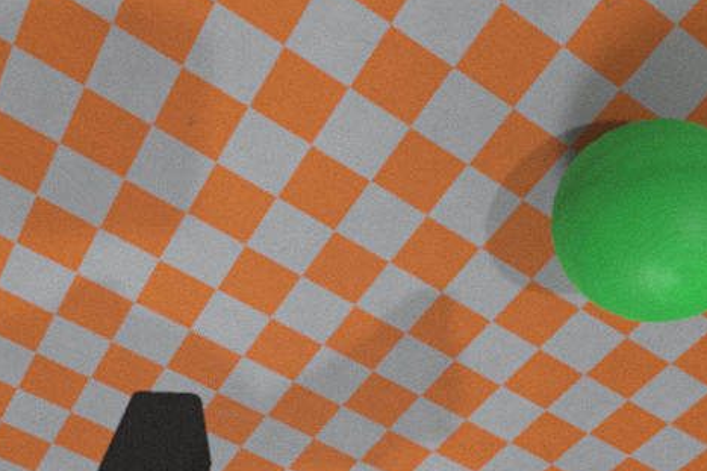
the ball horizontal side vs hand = right
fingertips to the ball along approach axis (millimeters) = 46
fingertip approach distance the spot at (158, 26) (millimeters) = 82
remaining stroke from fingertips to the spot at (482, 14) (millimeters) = 83
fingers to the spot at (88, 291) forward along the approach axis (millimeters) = 83
